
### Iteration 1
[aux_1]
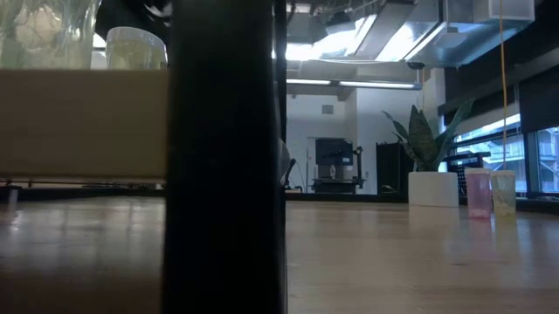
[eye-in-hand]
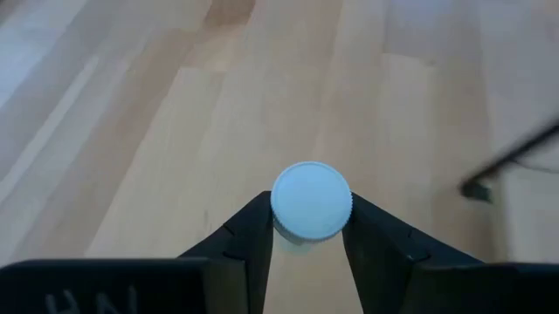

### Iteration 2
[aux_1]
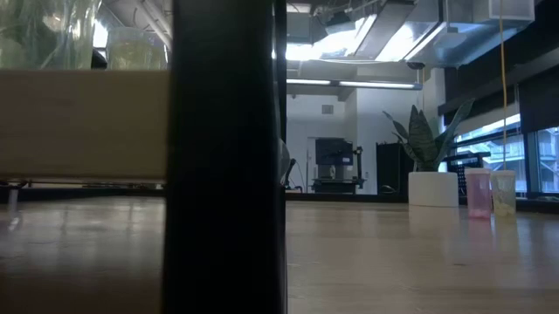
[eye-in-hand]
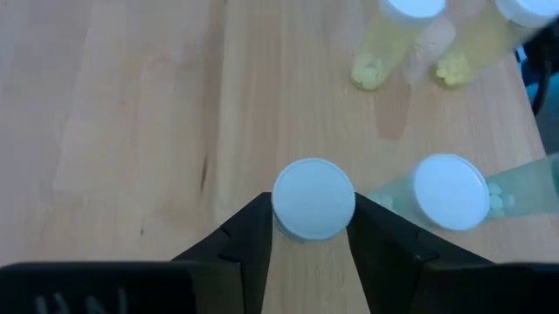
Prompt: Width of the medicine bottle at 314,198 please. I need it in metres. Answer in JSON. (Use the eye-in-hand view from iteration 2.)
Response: {"answer_m": 0.027}

